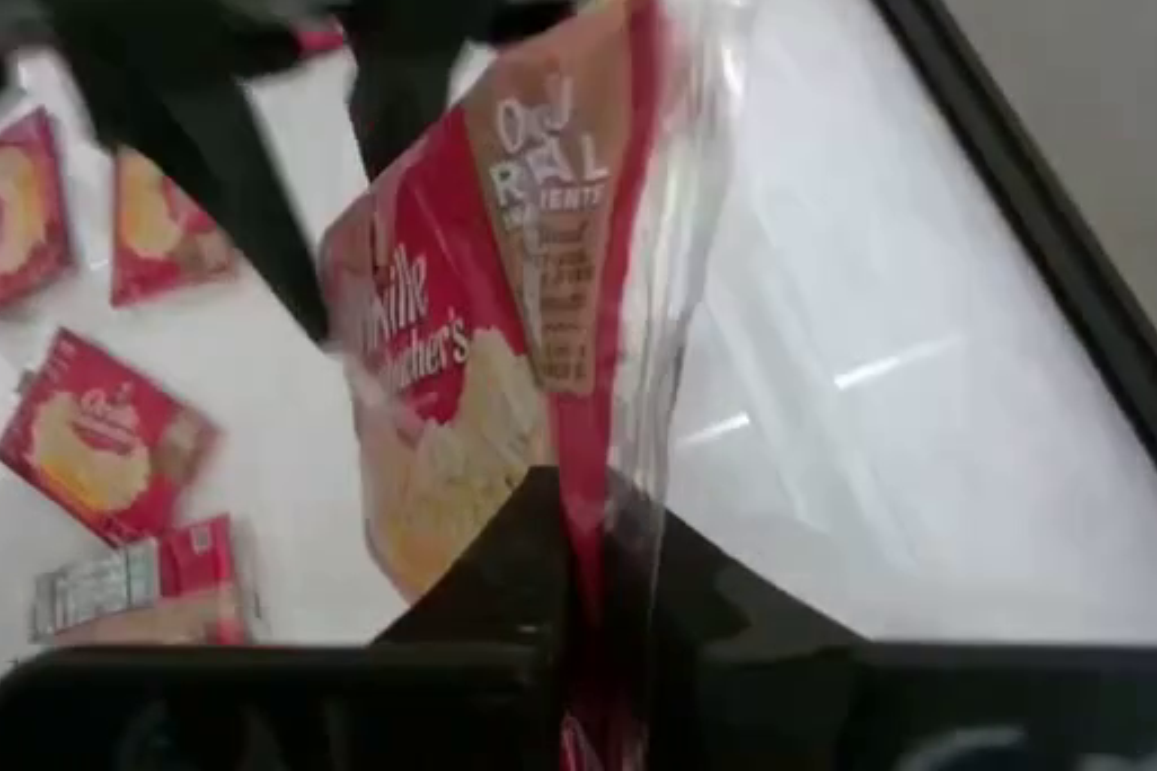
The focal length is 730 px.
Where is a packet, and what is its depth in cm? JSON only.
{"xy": [104, 442], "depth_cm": 48.9}
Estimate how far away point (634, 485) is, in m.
0.087
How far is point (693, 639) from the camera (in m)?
0.058
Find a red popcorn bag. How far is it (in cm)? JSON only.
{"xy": [3, 185], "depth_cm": 57.9}
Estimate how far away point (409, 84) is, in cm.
16.8
